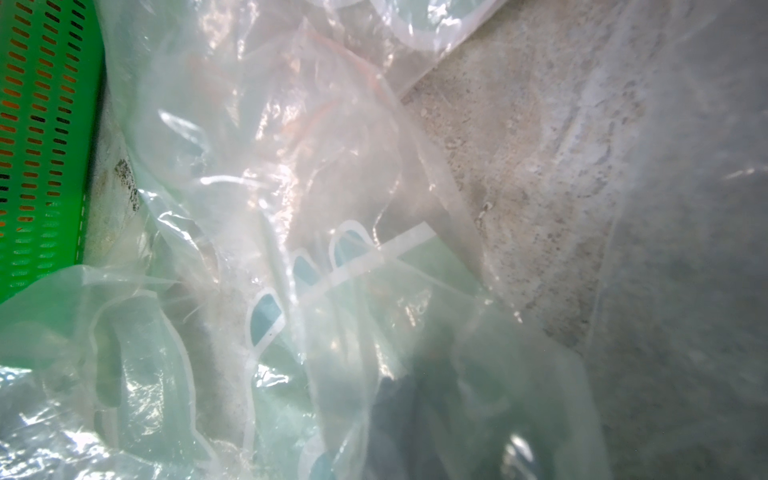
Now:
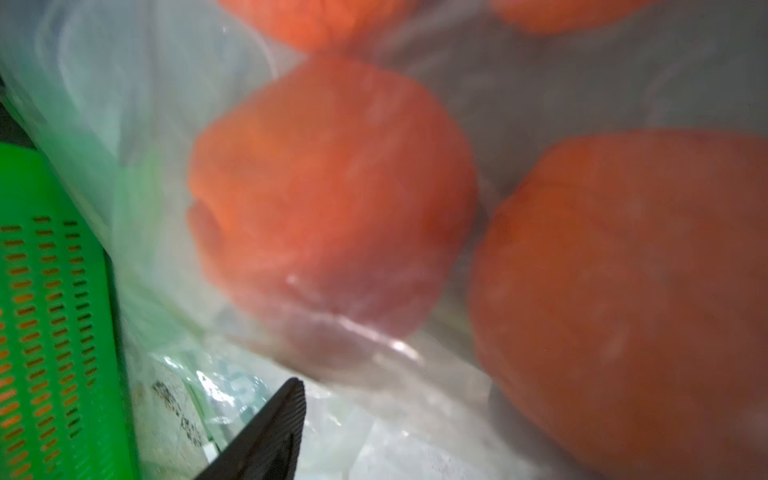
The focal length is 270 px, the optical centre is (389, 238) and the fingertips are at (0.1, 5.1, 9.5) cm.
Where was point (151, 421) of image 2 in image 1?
[105, 208]
